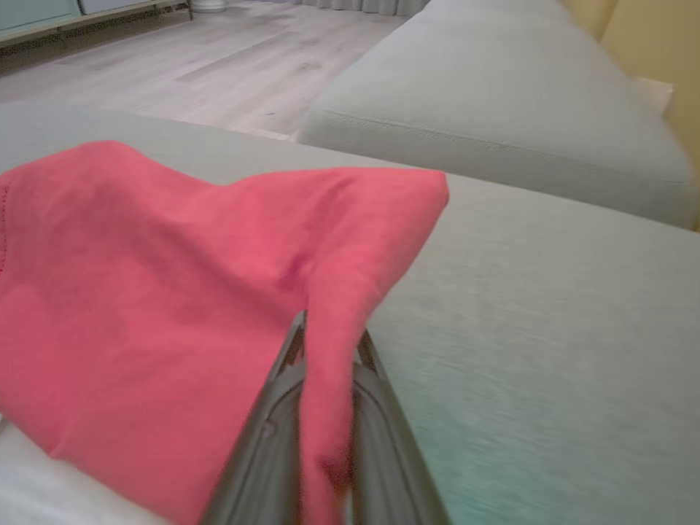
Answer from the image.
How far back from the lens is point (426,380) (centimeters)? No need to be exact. 15 cm
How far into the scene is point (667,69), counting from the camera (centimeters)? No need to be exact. 72 cm
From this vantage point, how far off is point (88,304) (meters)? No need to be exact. 0.12 m
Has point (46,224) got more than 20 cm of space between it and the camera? No
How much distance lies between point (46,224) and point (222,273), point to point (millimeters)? 87 mm
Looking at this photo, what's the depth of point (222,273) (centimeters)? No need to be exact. 11 cm
